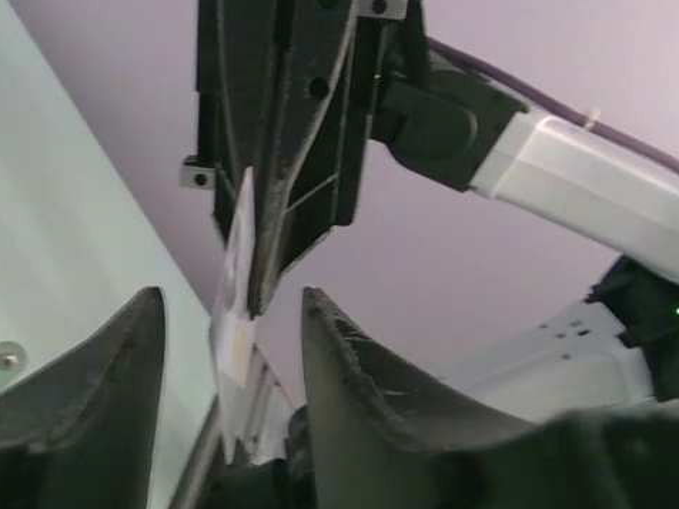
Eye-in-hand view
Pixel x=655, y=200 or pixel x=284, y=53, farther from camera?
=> Pixel x=655, y=200.
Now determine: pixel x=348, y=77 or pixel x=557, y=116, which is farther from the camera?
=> Pixel x=557, y=116.
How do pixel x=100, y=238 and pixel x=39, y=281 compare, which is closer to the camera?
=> Pixel x=39, y=281.
